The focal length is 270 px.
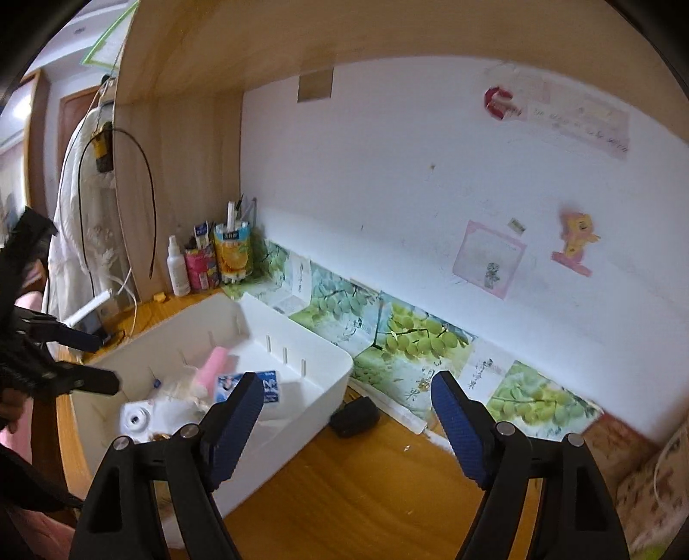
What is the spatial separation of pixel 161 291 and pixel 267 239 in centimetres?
28.5

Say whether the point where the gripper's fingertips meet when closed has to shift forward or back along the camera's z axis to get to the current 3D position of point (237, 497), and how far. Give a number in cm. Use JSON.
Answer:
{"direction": "forward", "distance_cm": 6.9}

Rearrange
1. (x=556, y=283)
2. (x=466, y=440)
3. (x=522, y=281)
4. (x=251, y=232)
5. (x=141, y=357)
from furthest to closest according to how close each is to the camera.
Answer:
(x=251, y=232) > (x=141, y=357) > (x=522, y=281) > (x=556, y=283) > (x=466, y=440)

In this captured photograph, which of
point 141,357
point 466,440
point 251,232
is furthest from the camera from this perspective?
point 251,232

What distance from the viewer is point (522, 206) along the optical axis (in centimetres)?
22.2

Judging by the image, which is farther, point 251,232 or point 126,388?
point 251,232

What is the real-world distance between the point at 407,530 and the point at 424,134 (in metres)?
0.444

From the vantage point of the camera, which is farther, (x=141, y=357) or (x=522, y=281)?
(x=141, y=357)

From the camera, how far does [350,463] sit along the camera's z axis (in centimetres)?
26.8

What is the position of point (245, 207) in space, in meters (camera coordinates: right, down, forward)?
(-0.244, -0.229, 0.566)

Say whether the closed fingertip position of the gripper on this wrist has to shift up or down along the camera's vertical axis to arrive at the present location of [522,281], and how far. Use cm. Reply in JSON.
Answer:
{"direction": "up", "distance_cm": 6.2}

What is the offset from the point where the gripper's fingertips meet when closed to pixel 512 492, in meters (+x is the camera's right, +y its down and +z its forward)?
(0.039, 0.010, -0.085)

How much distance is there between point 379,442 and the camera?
0.966ft

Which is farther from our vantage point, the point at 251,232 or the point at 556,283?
the point at 251,232

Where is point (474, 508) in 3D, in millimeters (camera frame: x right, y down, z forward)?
(145, 234, 212)

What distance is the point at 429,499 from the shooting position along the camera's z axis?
0.228 metres

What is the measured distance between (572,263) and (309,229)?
40.3 centimetres

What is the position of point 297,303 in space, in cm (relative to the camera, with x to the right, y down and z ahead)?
(-10.3, -0.3, 53.5)

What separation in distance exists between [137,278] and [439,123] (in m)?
0.626

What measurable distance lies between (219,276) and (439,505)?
1.983 feet

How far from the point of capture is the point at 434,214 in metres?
0.297

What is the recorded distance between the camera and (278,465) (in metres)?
0.243

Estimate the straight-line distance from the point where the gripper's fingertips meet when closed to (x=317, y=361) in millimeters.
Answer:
217

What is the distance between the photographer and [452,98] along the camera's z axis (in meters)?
0.217

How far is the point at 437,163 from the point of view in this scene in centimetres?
26.7

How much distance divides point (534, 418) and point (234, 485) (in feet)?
1.240

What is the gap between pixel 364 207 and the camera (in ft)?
1.182
